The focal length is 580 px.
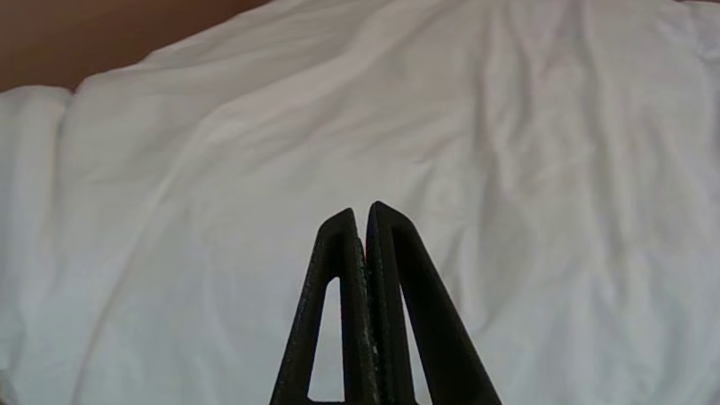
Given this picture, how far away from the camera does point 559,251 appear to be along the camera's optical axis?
22.68 inches

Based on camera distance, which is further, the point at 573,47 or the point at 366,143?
the point at 573,47

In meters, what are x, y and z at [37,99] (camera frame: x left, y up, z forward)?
(0.392, 0.126, 0.680)

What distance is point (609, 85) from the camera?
1.06m

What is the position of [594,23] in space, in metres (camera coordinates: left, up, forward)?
(-0.544, 0.415, 1.433)

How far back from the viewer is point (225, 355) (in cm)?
51.1

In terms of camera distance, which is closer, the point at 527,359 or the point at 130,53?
the point at 527,359

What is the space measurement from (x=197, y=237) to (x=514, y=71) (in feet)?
2.38

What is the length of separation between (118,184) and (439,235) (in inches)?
13.46

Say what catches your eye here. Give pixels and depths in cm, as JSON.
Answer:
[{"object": "duvet", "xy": [418, 190], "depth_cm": 67.3}]

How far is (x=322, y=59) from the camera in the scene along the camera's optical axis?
1027 millimetres

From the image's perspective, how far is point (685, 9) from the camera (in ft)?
5.45

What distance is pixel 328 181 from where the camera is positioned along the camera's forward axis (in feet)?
2.16

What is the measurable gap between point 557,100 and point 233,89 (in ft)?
1.69

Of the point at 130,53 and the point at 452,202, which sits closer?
the point at 452,202

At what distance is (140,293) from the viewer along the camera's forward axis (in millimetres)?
531

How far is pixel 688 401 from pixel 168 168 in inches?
20.92

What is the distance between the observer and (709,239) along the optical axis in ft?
2.06
